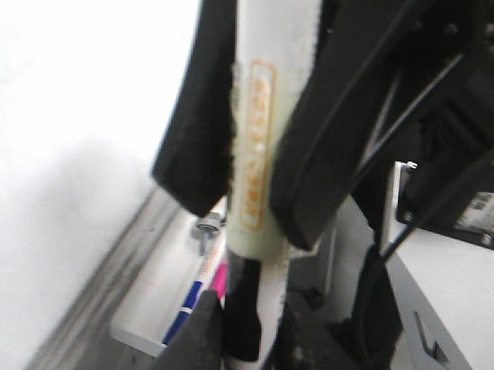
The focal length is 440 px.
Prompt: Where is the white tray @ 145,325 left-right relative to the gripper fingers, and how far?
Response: The side offset from the fingertips to the white tray @ 145,325 works out to 8.9 cm left.

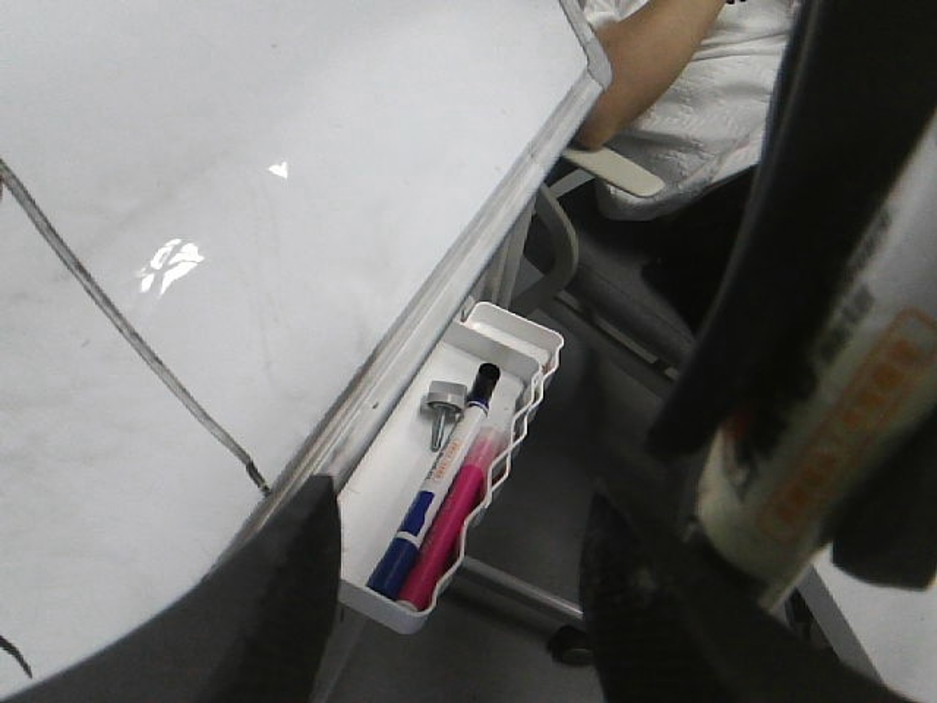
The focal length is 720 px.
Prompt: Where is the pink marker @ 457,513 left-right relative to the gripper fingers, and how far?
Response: The side offset from the fingertips to the pink marker @ 457,513 works out to 0.3 cm left.

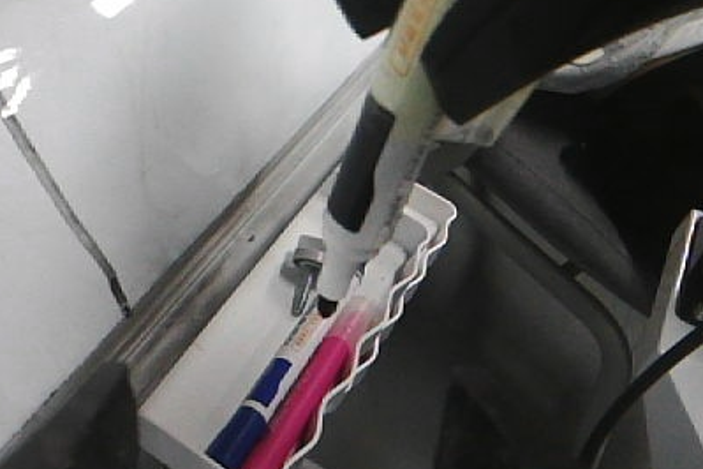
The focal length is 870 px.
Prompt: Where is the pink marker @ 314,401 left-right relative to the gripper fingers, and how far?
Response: The side offset from the fingertips to the pink marker @ 314,401 works out to 1.3 cm right.

